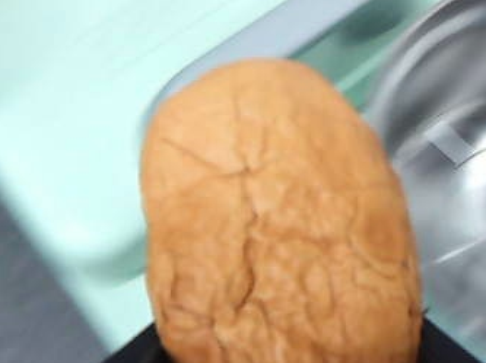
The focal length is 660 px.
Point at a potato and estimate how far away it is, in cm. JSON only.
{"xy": [283, 271], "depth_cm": 10.3}
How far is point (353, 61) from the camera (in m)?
0.31
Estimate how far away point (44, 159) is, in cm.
28.5
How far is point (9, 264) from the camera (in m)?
0.35
